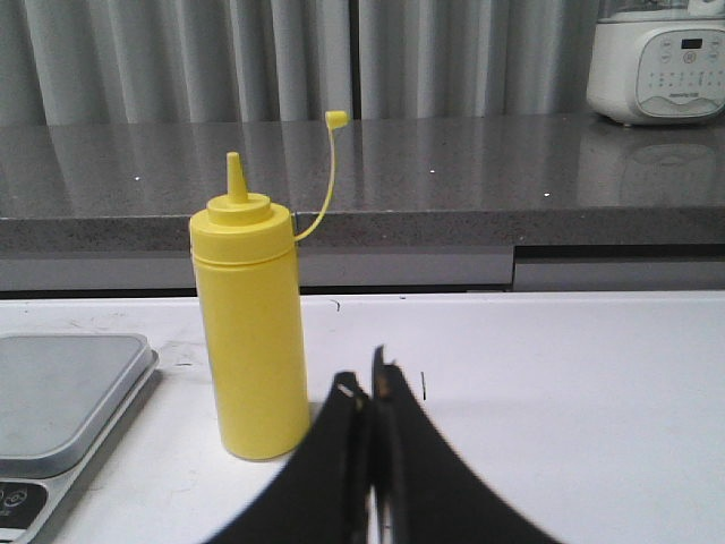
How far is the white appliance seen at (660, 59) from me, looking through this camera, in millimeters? 846
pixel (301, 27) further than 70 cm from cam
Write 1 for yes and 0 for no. 1
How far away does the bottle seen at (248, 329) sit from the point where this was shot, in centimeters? 33.5
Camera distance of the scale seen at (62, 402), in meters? 0.384
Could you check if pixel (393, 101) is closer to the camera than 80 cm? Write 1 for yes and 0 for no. 0
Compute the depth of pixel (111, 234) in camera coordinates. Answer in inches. 23.1
